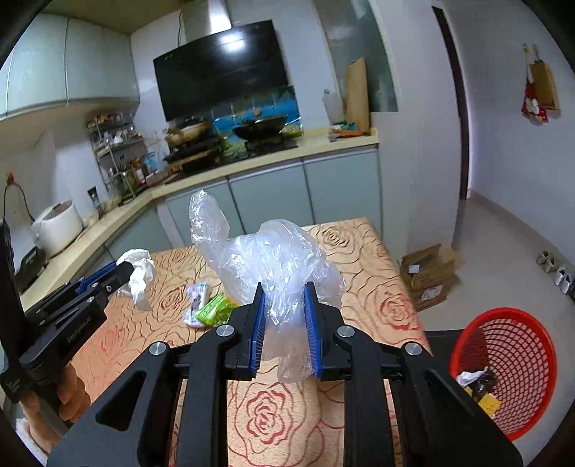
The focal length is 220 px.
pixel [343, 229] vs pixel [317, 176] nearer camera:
Pixel [343, 229]
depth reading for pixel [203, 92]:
1133 mm
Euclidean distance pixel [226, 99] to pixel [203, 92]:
168 mm
